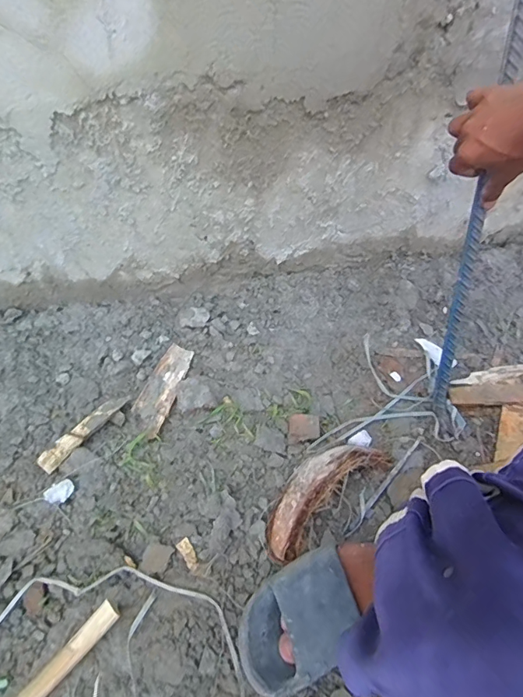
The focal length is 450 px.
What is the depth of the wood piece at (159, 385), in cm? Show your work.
Endpoints: (192, 351), (146, 437)
Physical size ≈ 16.6 cm
Size in pixels = √((192 − 146)² + (437 − 351)²) = 98 px
Distance from the camera = focal length × physical size ÷ size in pixels = 450 × 16.6 ÷ 98 = 76.2 cm
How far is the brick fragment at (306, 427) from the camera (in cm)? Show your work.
Endpoints: (288, 428), (320, 428)
Physical size ≈ 5.1 cm
Size in pixels = 320 − 288 = 32 px
Distance from the camera = focal length × physical size ÷ size in pixels = 450 × 5.1 ÷ 32 = 71.7 cm
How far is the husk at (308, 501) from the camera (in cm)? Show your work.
Endpoints: (271, 559), (380, 451)
Physical size ≈ 21.2 cm
Size in pixels = √((380 − 271)² + (559 − 451)²) = 153 px
Distance from the camera = focal length × physical size ÷ size in pixels = 450 × 21.2 ÷ 153 = 62.4 cm
